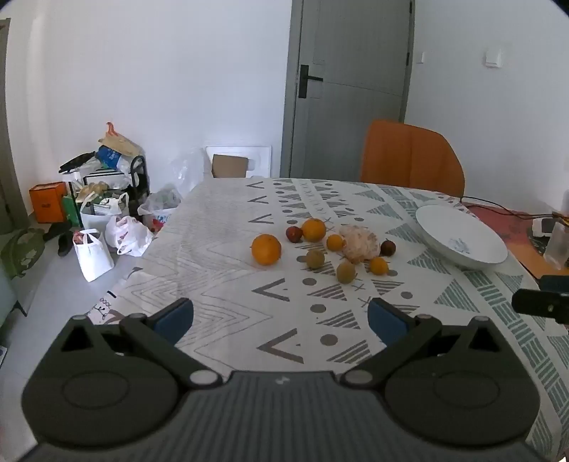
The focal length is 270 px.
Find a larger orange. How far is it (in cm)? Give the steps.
Pixel: (265, 247)
Endpoints: (266, 234), (266, 265)
Size in pixels = 265 - 234 = 31 px
Real size ≈ 4.2 cm
Distance from the camera = focal length · real size / size in pixels = 270 · 4.2 / 31 = 36.6 cm
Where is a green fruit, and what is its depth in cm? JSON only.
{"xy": [315, 257], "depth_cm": 35.6}
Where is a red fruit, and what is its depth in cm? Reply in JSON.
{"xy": [293, 233], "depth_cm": 40.8}
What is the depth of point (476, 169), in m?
1.041
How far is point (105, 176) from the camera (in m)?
1.613
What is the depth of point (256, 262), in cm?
36.5
